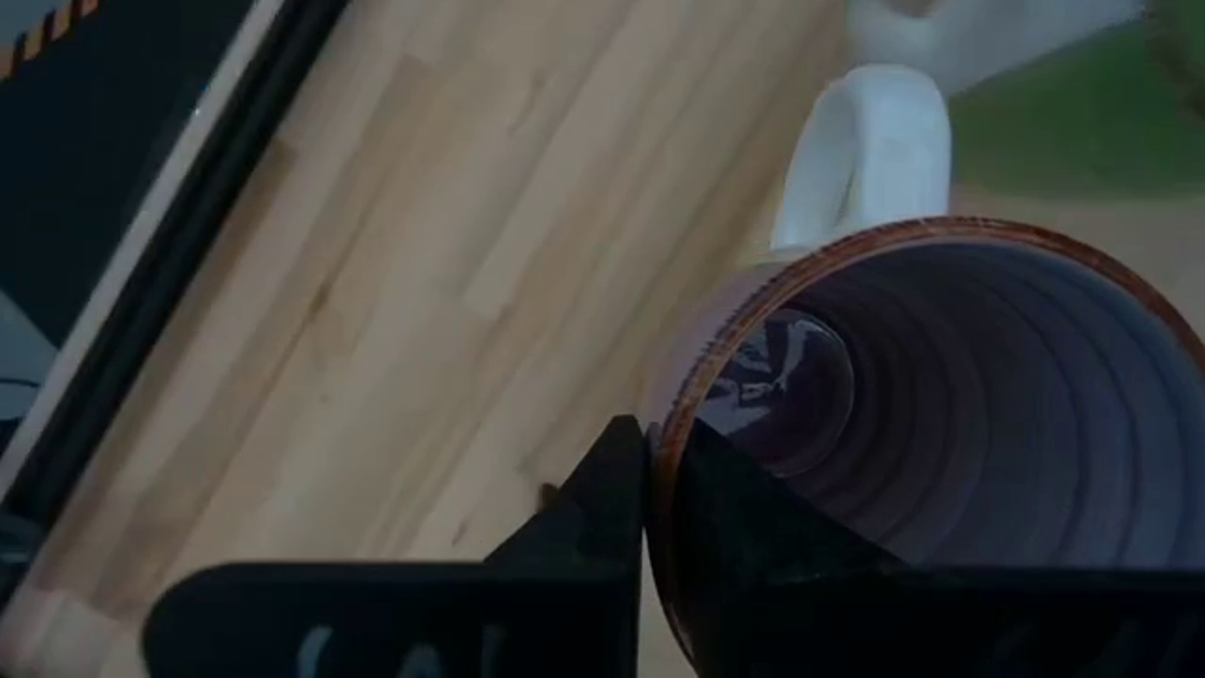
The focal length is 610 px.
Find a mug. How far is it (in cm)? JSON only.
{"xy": [947, 370], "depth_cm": 13.2}
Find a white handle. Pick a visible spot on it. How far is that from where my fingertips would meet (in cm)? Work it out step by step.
Where the fingertips would meet: at (663, 452), depth: about 11.0 cm
White handle: at (868, 177), depth: about 9.9 cm
Ahead = object depth - fingertip depth = 9.9 - 11.0 = -1.1 cm
Right of the fingertips: about 3.3 cm
Down from the fingertips: about -4.6 cm
Straight-line distance = sqrt(ahead^2 + right^2 + down^2) = sqrt((-1.1)^2 + 3.3^2 + (-4.6)^2) = 5.8 cm
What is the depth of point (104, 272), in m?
0.310
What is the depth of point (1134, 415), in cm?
9.9
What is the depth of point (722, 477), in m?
0.080
